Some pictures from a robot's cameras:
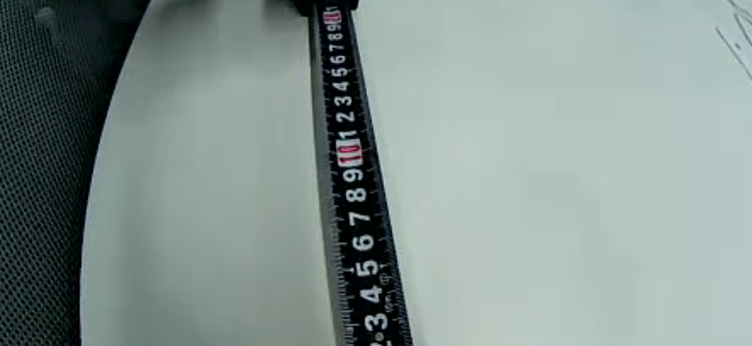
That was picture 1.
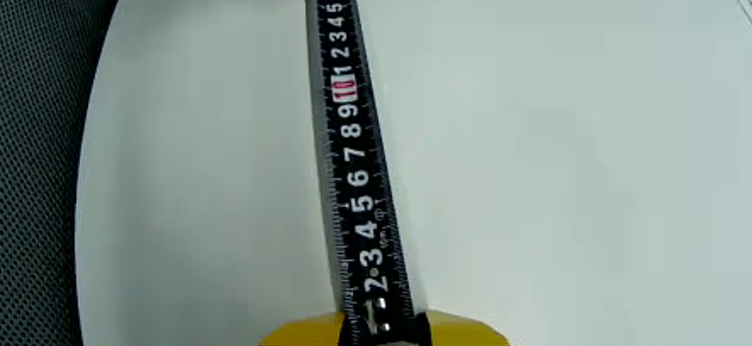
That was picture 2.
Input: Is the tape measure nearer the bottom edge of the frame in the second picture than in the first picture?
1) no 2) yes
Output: 1
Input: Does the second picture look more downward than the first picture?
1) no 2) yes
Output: 2
